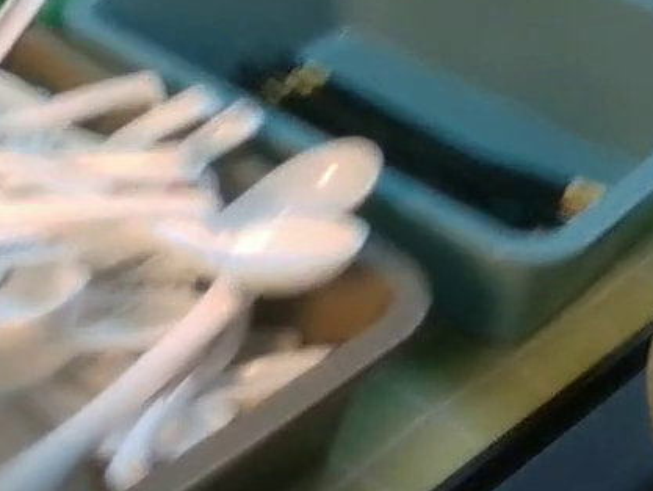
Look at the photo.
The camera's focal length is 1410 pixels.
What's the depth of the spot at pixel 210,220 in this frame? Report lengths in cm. 57.2 centimeters
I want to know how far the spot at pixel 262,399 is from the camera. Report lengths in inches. 20.2 inches
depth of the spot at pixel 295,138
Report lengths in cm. 64.1 centimeters
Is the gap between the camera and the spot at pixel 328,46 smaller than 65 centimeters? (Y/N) N
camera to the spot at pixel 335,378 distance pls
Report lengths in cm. 52.3 centimeters
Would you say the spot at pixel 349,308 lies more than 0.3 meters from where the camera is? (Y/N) Y
